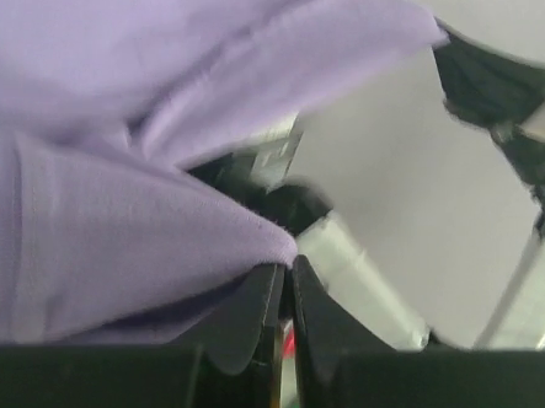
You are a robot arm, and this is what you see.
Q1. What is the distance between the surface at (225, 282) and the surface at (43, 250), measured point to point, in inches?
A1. 3.4in.

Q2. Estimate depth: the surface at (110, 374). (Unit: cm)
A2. 3.2cm.

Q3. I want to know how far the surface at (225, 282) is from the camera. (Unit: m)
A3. 0.142m.

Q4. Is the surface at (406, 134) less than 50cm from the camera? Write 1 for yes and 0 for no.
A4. 0

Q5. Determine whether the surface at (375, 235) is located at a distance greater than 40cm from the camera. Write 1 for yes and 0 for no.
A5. 1

